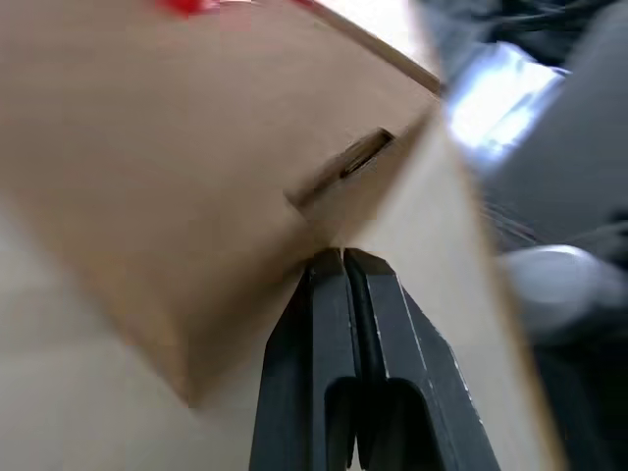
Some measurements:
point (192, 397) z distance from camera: 7.9 centimetres
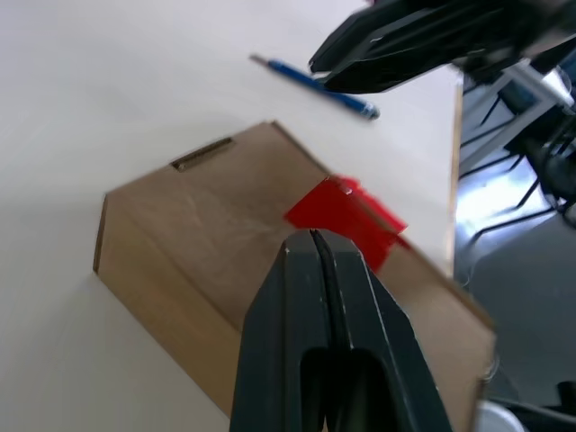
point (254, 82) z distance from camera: 26.4 centimetres
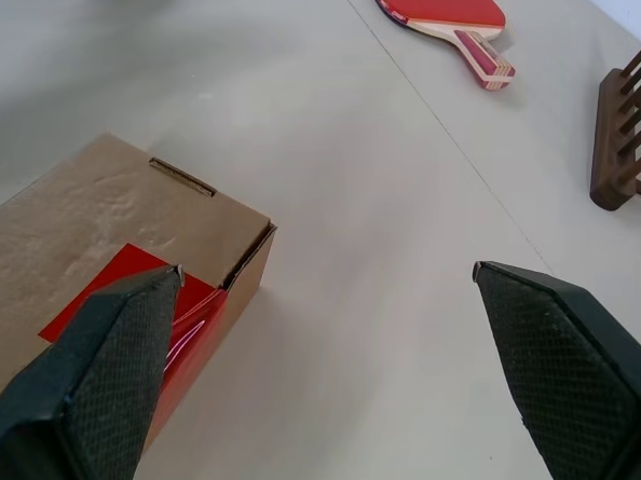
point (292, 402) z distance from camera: 19.1 centimetres
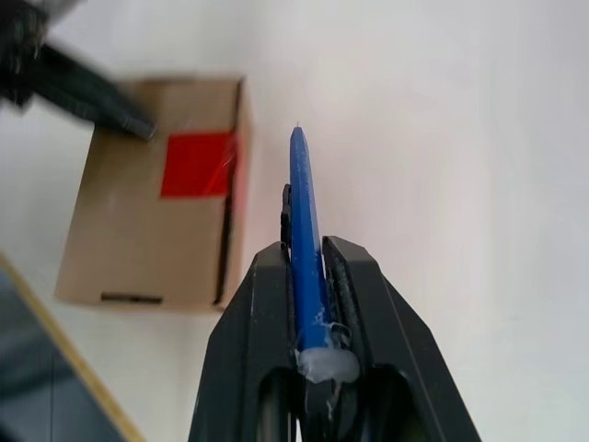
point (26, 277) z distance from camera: 26.3 centimetres
